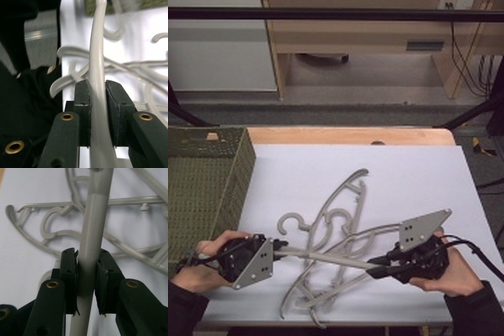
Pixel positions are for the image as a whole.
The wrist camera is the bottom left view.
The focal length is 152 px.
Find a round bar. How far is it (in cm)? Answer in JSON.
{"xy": [95, 220], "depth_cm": 8.9}
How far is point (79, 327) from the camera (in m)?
0.098
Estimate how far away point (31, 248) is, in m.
0.323
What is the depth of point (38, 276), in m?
0.291
